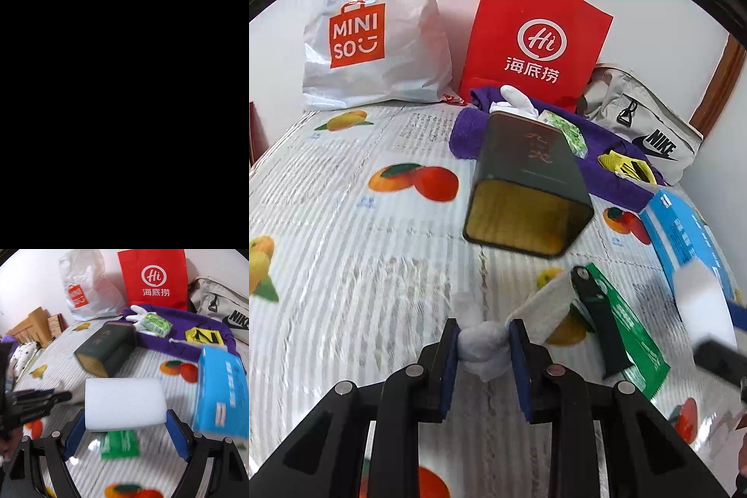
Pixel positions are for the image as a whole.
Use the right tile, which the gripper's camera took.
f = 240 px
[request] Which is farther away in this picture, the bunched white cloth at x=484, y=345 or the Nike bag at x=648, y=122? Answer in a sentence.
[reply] Between the bunched white cloth at x=484, y=345 and the Nike bag at x=648, y=122, the object deeper in the scene is the Nike bag.
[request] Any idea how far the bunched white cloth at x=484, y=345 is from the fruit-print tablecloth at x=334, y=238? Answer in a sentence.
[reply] Going straight from the bunched white cloth at x=484, y=345 to the fruit-print tablecloth at x=334, y=238 covers 131 millimeters.
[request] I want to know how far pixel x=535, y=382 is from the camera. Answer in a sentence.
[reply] Pixel x=535, y=382 appears at a camera distance of 72 millimeters.
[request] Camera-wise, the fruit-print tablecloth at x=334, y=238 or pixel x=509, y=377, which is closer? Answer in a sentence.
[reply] Looking at the fruit-print tablecloth at x=334, y=238 and pixel x=509, y=377, the camera sits closer to pixel x=509, y=377.
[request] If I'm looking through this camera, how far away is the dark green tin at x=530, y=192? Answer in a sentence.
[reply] The dark green tin at x=530, y=192 sits 135 millimeters from the camera.
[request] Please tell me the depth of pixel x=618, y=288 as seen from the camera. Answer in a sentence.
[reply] Pixel x=618, y=288 sits 192 millimeters from the camera.
